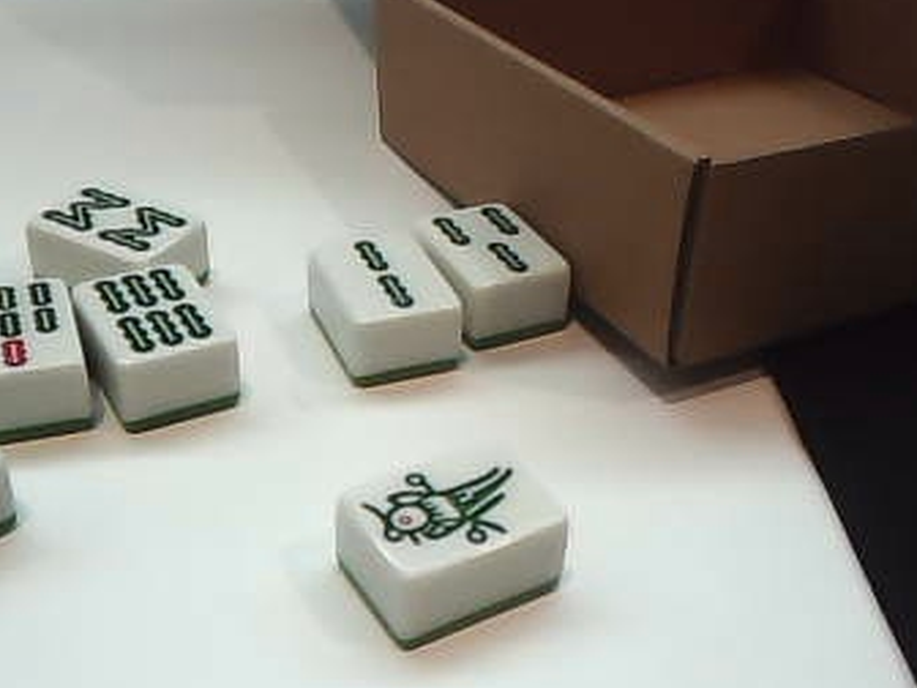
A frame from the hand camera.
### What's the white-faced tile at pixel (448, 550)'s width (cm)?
roughly 5.0 centimeters

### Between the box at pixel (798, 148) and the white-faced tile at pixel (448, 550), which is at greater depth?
the box

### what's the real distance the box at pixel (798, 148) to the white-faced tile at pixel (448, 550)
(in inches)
Looks like 5.4 inches.

